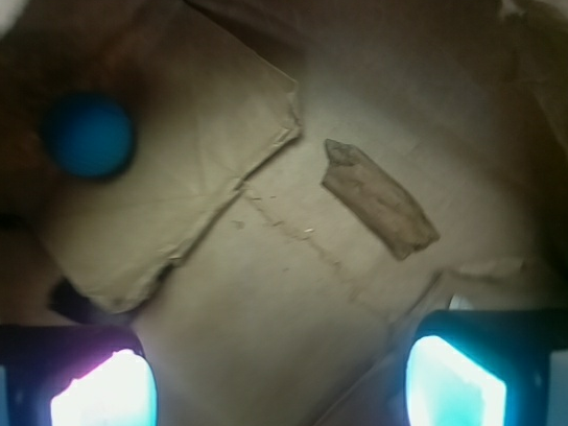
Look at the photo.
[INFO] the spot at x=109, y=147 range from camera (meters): 0.162
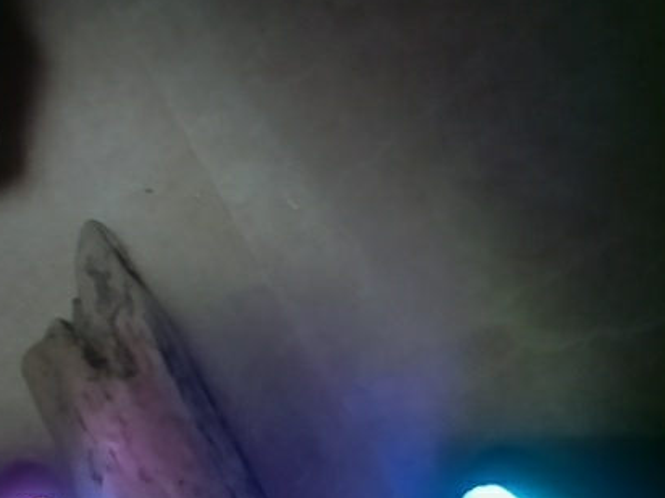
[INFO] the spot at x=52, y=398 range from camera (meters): 0.059
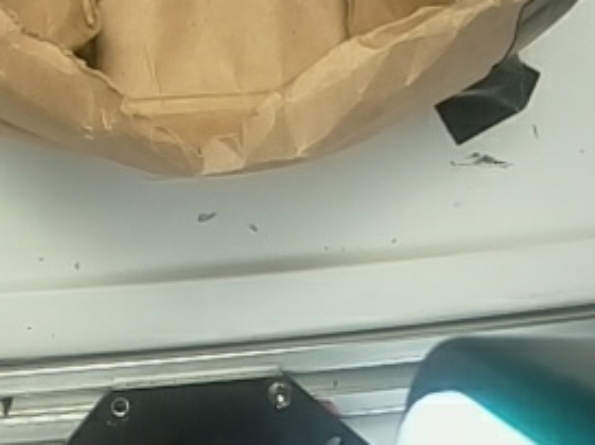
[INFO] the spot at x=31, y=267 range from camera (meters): 0.280
